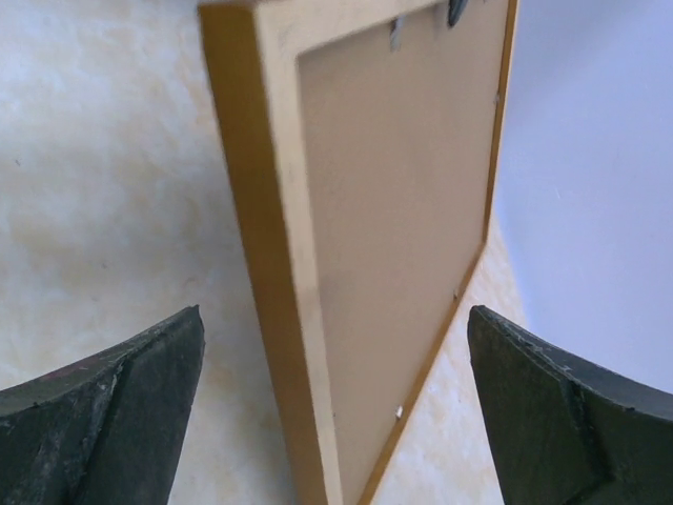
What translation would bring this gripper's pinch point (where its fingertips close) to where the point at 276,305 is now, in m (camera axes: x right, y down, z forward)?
(-0.022, -0.002, 0.018)

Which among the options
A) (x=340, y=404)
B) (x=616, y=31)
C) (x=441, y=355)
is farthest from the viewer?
(x=616, y=31)

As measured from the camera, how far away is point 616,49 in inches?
24.42

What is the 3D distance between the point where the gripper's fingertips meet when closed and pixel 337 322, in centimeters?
7.0

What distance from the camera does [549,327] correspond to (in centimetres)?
68.5

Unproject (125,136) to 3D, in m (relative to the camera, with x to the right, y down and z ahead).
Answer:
(-0.136, -0.075, 0.296)

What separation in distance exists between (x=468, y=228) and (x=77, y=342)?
1.233ft

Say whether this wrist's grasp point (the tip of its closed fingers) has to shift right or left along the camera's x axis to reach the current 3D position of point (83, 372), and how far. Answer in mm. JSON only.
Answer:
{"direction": "left", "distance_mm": 51}

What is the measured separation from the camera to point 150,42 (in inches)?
13.06

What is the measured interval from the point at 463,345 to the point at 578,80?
0.44 m

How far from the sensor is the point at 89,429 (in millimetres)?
81

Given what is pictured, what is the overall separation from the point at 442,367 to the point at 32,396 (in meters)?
0.44

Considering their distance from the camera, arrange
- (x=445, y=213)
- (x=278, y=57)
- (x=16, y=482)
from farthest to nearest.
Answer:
(x=445, y=213)
(x=278, y=57)
(x=16, y=482)

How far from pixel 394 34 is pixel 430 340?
29.3cm

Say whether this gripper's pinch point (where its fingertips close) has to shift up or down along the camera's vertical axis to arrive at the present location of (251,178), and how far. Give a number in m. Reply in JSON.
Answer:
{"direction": "up", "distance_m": 0.044}

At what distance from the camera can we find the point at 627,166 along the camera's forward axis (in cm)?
61.5

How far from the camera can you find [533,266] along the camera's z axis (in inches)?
27.55

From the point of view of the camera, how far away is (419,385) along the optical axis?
1.360ft

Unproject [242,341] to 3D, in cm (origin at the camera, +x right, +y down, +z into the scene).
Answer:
(-6.5, 6.1, 31.4)

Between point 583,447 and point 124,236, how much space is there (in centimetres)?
26.7

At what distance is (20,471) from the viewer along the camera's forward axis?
0.210 feet

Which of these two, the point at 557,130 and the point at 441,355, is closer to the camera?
the point at 441,355

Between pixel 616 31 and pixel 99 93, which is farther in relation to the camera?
pixel 616 31

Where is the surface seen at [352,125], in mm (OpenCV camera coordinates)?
(7, -52, 189)

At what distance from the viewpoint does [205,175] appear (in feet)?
1.09

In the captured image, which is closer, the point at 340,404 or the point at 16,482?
the point at 16,482

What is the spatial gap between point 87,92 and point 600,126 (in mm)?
642
